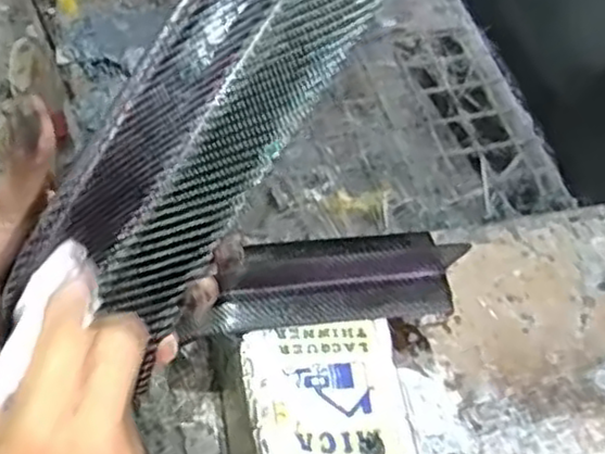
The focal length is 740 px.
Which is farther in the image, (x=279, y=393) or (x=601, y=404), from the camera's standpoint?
(x=601, y=404)

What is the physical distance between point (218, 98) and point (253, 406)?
0.387m

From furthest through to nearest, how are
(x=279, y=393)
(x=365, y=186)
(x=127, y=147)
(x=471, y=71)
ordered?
(x=471, y=71) > (x=365, y=186) > (x=279, y=393) > (x=127, y=147)

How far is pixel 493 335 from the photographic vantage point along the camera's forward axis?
88.3cm

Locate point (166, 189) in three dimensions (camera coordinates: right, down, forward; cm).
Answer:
(-6.4, -1.8, 34.5)

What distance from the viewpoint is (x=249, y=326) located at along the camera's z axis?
703 millimetres

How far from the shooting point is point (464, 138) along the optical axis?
1066 mm

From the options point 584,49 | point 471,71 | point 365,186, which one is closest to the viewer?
point 365,186

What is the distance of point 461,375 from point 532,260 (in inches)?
7.37

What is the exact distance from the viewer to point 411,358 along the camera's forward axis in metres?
0.851

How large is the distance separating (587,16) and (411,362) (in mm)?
1241

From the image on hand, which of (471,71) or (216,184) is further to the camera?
(471,71)

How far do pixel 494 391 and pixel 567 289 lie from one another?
170 mm

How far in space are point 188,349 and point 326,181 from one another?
12.18 inches

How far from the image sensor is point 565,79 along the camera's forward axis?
1.814m

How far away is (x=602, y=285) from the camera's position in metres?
0.947

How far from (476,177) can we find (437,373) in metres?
0.295

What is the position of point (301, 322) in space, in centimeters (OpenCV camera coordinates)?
(-0.2, 9.2, 71.9)

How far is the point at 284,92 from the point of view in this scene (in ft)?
1.163

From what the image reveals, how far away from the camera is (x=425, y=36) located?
115.3 cm

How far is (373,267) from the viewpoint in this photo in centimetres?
75.6

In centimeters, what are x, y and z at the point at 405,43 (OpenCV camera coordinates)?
(14.5, -26.7, 114.2)

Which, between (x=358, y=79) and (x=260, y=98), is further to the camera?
(x=358, y=79)
